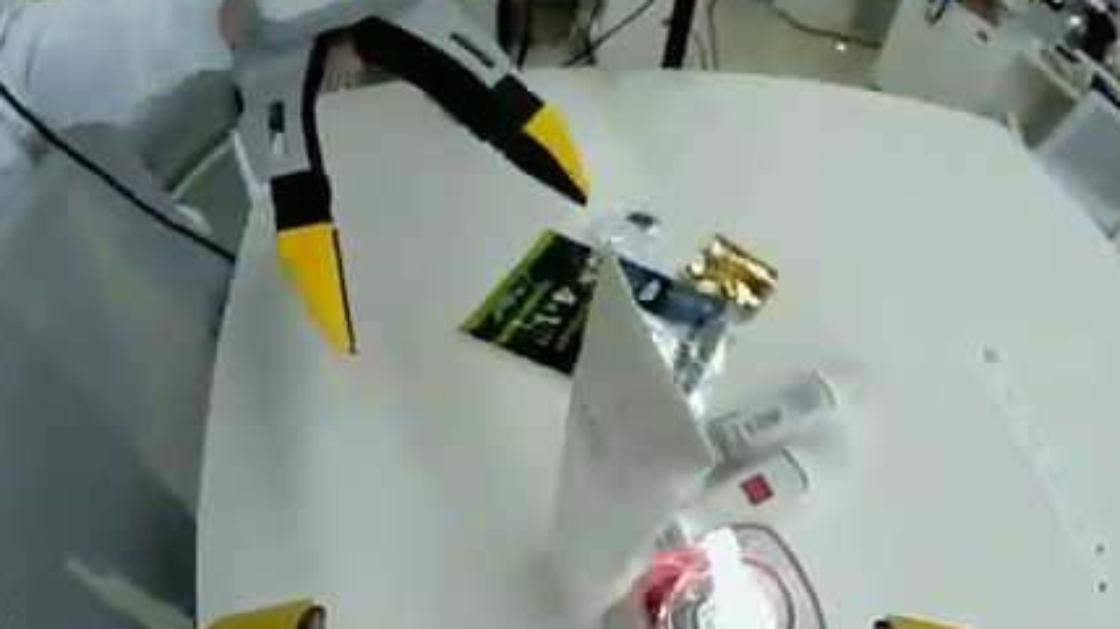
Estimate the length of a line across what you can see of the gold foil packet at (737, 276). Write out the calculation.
Real size ≈ 6.6 cm
Opposite edges: (695, 255), (772, 294)
Apparent size = √((772 - 695)² + (294 - 255)²) = 86 px
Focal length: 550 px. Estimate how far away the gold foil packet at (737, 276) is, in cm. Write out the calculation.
Depth = focal length · real size / apparent size = 550 · 6.6 / 86 = 42.2 cm
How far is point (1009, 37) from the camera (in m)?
1.682
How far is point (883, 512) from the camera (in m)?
0.306
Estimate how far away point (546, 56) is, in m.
2.015
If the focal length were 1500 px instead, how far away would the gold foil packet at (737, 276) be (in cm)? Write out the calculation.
Depth = focal length · real size / apparent size = 1500 · 6.6 / 86 = 115.1 cm
